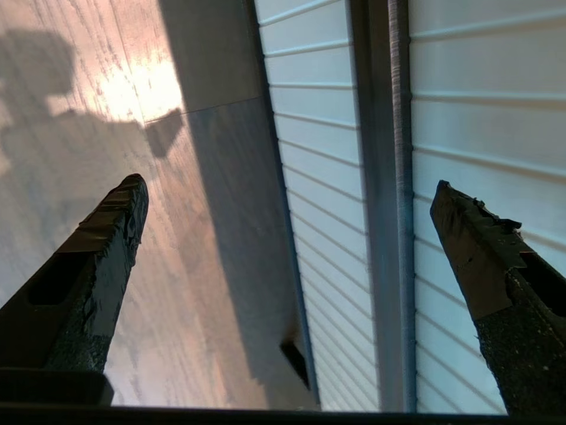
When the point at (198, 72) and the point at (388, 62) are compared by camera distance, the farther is the point at (198, 72).
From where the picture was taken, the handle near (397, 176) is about 0.159 m away.
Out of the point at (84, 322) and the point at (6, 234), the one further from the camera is the point at (6, 234).
